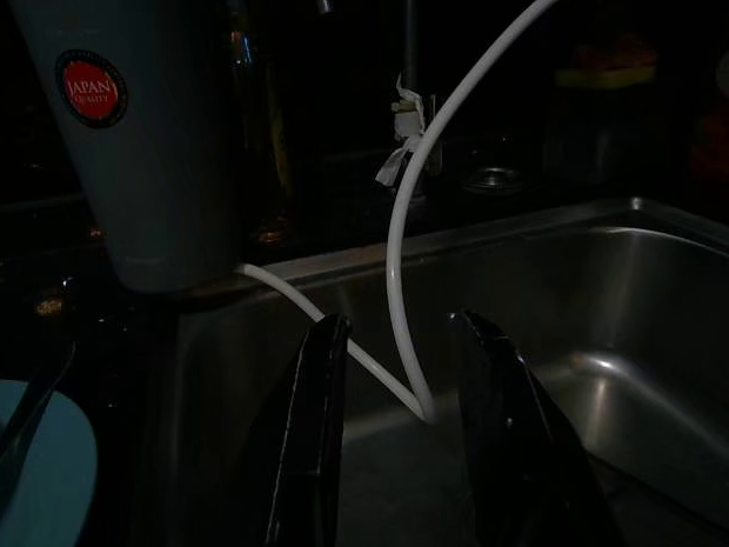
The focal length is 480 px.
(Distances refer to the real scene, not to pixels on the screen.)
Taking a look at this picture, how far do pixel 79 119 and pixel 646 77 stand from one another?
50.8 centimetres

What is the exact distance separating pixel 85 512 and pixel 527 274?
0.411m

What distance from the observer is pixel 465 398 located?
0.101 metres

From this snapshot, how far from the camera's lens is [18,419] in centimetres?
23.8

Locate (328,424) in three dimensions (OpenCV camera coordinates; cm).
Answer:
(-0.5, 2.3, 7.4)

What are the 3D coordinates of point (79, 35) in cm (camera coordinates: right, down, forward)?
(-16.3, -13.5, 27.3)

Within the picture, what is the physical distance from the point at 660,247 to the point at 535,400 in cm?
48.5

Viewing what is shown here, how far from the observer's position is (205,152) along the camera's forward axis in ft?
1.102

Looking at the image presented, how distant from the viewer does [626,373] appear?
0.524 meters

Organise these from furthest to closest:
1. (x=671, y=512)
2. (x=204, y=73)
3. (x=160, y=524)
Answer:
1. (x=671, y=512)
2. (x=204, y=73)
3. (x=160, y=524)

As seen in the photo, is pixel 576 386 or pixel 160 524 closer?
pixel 160 524

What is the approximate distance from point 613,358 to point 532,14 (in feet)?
1.217

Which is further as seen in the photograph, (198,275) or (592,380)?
(592,380)

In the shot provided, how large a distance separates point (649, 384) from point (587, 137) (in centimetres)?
26.9

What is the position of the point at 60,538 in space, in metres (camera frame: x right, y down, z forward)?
(-0.118, 0.103, 0.188)

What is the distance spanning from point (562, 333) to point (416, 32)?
1.129ft

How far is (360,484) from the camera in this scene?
17.58 inches

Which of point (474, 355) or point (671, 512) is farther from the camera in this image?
point (671, 512)

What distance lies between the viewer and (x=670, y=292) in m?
0.478

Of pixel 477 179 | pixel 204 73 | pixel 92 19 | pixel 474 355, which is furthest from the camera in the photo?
pixel 477 179

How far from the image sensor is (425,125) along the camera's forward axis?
1.445ft

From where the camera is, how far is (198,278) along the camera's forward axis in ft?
1.207

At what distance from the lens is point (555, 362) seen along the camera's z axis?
0.536m
